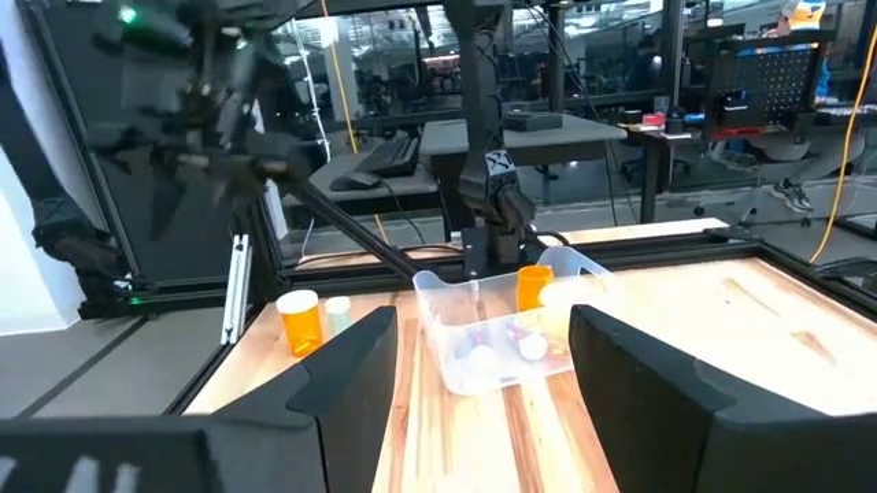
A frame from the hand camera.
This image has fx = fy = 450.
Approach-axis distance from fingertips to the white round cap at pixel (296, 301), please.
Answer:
345 millimetres
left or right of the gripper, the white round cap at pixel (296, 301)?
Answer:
left
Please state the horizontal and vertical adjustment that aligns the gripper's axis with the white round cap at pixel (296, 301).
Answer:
left 180 millimetres, then down 176 millimetres
